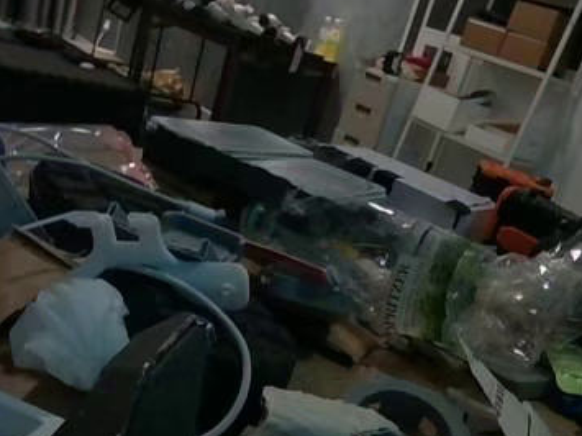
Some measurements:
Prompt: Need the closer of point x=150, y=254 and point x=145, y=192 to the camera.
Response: point x=150, y=254

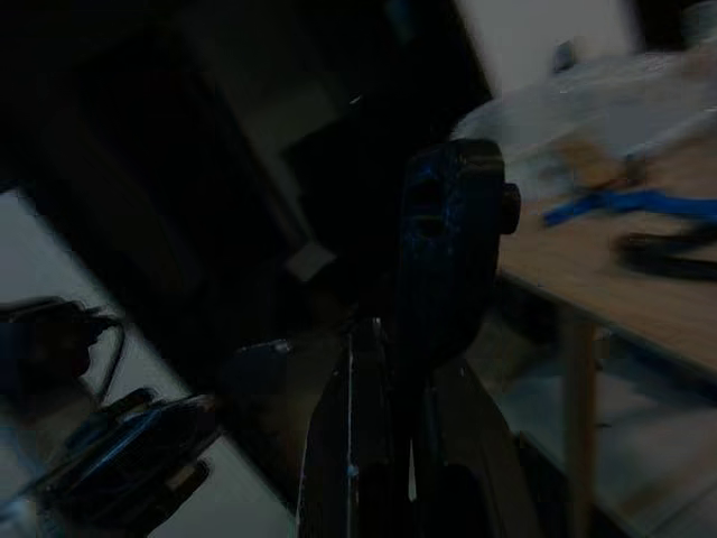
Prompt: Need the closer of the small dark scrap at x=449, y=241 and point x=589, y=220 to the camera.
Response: the small dark scrap at x=449, y=241

